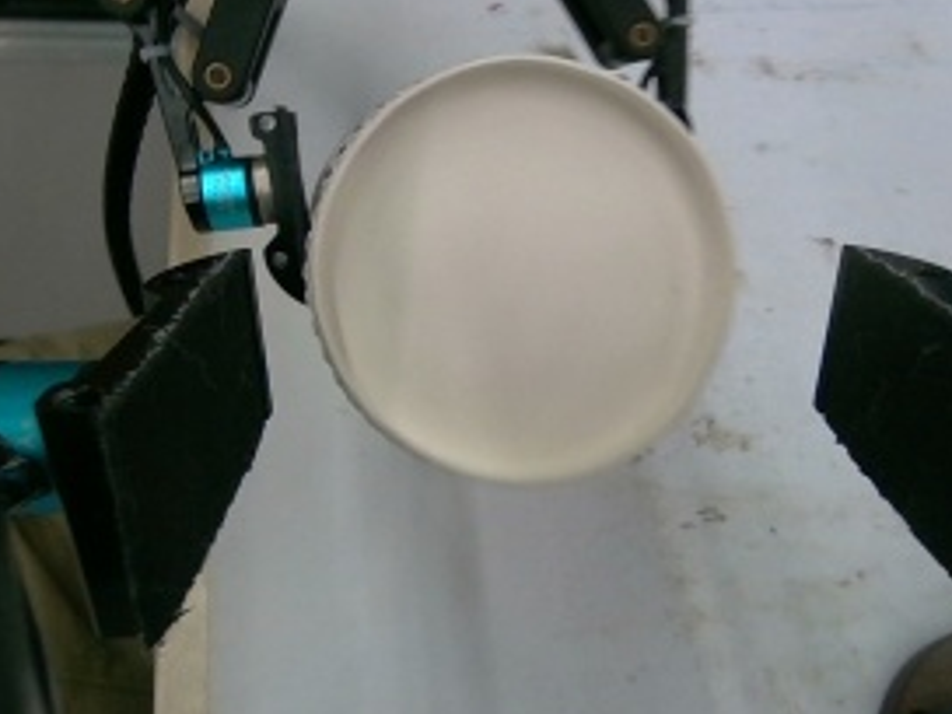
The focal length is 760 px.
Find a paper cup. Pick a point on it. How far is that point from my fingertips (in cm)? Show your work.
Where the fingertips would meet: at (543, 379), depth ≈ 11.2 cm
Paper cup: at (495, 334), depth ≈ 11.7 cm
Forward = object depth - fingertip depth = 11.7 - 11.2 = 0.5 cm
Right of the fingertips ≈ -0.7 cm
Down from the fingertips ≈ -0.7 cm
Distance = sqrt(forward^2 + right^2 + down^2) = sqrt(0.5^2 + (-0.7)^2 + (-0.7)^2) = 1.1 cm
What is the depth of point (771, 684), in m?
0.227
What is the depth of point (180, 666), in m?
0.215
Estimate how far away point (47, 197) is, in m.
1.124
